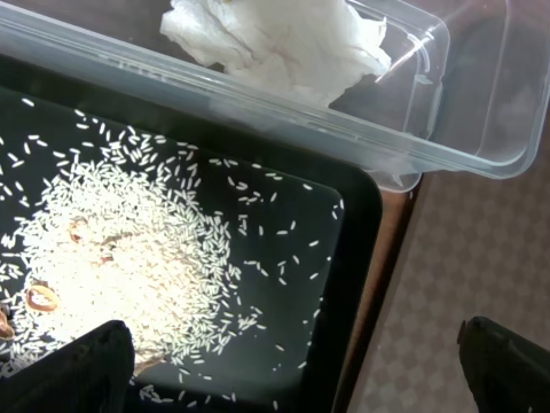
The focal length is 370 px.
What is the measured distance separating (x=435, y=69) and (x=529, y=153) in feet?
0.415

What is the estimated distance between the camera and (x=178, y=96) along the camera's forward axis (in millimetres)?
194

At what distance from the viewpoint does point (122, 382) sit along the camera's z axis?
0.094 metres

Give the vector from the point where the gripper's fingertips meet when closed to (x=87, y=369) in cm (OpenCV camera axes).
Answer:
(-4.4, 0.1, -1.4)

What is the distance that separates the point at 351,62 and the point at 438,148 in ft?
0.339

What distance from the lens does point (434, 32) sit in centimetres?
27.6

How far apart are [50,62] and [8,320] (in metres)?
0.153

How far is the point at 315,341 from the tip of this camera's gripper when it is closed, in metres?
0.176

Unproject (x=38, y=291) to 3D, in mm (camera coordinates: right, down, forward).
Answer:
(-144, 52, 232)

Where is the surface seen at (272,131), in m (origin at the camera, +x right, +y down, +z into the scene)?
(-0.001, -0.044, 0.218)

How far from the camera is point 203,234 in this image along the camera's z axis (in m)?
0.249

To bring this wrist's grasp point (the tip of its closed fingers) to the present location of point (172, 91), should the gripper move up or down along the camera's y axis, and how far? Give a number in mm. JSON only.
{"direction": "up", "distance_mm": 90}

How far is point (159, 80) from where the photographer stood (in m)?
0.165

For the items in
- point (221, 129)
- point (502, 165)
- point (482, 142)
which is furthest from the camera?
point (221, 129)

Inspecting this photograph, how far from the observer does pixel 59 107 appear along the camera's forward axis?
9.33 inches

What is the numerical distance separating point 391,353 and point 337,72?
0.204 meters

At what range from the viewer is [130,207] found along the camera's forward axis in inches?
9.54

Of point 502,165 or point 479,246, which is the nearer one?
point 502,165

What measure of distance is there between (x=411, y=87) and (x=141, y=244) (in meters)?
0.225

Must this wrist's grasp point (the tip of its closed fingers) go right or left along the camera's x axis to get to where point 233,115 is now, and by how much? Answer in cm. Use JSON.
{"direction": "left", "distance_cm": 2.7}

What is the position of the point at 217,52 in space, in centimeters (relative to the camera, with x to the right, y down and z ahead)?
(-3.6, -9.5, 23.2)

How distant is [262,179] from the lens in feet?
0.844

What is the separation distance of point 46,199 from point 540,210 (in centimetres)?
36.7

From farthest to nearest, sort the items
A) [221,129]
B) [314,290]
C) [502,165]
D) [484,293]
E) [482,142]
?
[484,293] → [314,290] → [221,129] → [482,142] → [502,165]

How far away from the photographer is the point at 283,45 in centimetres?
23.4

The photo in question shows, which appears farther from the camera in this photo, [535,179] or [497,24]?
[535,179]

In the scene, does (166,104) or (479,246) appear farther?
(479,246)
